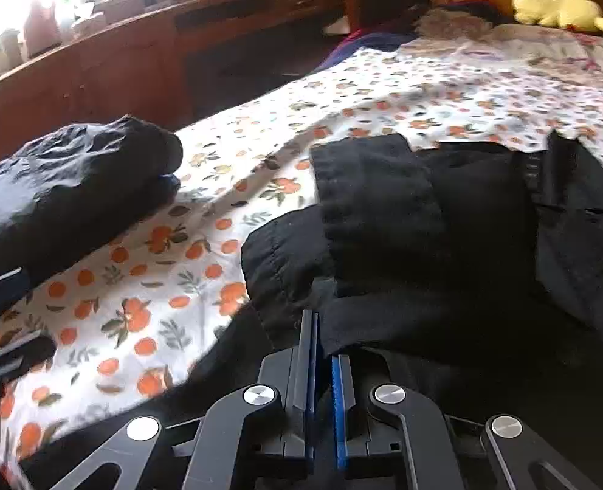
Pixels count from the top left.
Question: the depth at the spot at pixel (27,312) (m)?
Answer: Close to 0.315 m.

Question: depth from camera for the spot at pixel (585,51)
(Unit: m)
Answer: Looks like 0.898 m.

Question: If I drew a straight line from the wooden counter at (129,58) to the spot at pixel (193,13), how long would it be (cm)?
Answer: Around 31.2 cm, point to point.

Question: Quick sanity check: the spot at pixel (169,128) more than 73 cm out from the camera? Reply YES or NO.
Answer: YES

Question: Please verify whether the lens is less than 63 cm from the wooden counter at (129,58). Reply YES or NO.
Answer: NO

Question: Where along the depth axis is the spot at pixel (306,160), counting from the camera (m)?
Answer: 0.509 m, roughly.

